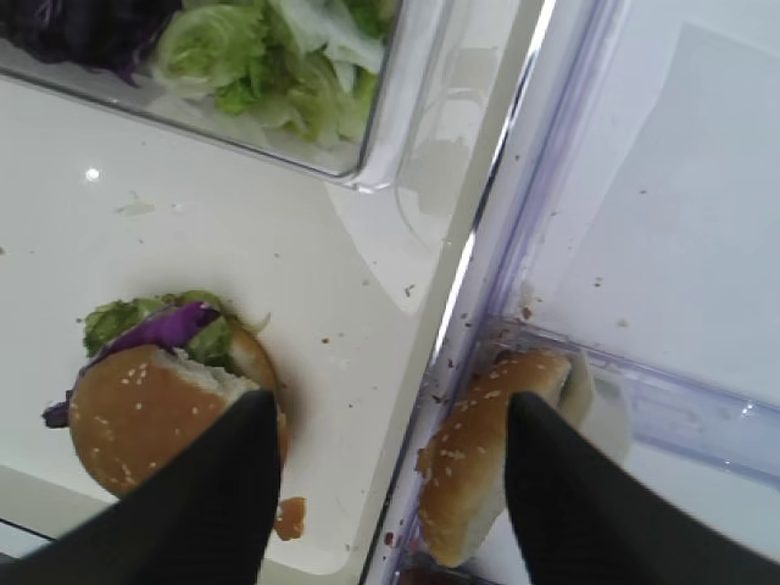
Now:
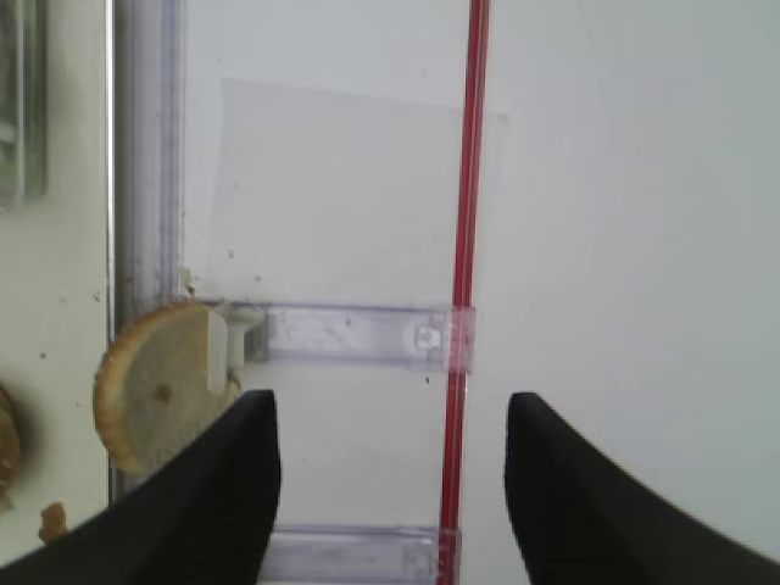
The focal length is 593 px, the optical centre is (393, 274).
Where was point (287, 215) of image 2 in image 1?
[701, 254]
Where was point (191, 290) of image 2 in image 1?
[527, 314]
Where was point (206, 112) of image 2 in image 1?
[643, 79]
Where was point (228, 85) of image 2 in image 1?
[693, 45]
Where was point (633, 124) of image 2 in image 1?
out of view
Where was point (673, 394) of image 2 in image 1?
out of view
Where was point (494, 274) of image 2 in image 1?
out of view
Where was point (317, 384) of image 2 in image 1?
[648, 471]
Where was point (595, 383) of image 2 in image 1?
out of view
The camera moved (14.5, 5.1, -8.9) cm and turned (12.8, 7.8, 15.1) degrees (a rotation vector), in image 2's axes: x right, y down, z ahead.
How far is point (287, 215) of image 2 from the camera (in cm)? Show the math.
Match in image 1: (701, 254)
Lens distortion: small
Without the rotation = (701, 254) rotated by (-12.8, -7.8, -15.1) degrees = (608, 318)
Disparity in x = 608 - 287 = 321 px
Pixels from centre = 608 - 393 = 215 px
Depth = (focal length · move right - pixels from centre · move ahead) / disparity = (593 · 14.5 - 215 · (-8.9)) / 321 = (8598.5 - (-1913.5)) / 321 = 10512 / 321 = 32.7 cm
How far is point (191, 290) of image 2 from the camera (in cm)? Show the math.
Match in image 1: (527, 314)
Lens distortion: small
Without the rotation = (527, 314) rotated by (-12.8, -7.8, -15.1) degrees = (471, 421)
Disparity in x = 471 - 191 = 280 px
Pixels from centre = 471 - 393 = 78 px
Depth = (focal length · move right - pixels from centre · move ahead) / disparity = (593 · 14.5 - 78 · (-8.9)) / 280 = (8598.5 - (-694.2)) / 280 = 9292.7 / 280 = 33.2 cm
